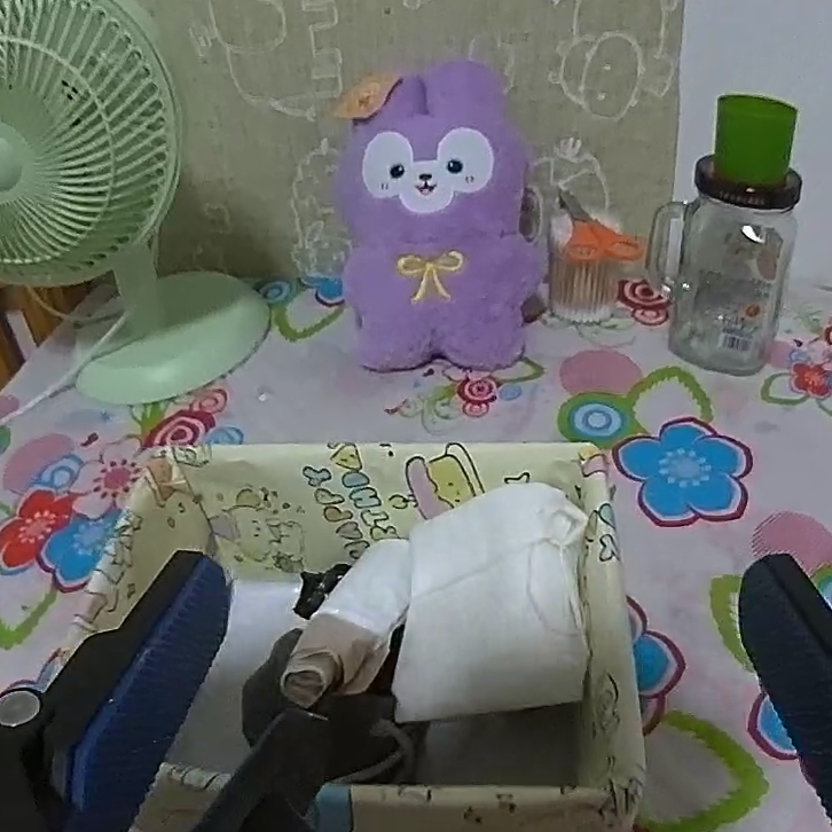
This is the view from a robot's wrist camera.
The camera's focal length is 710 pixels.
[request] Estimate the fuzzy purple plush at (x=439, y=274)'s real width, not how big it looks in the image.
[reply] approx. 12 centimeters
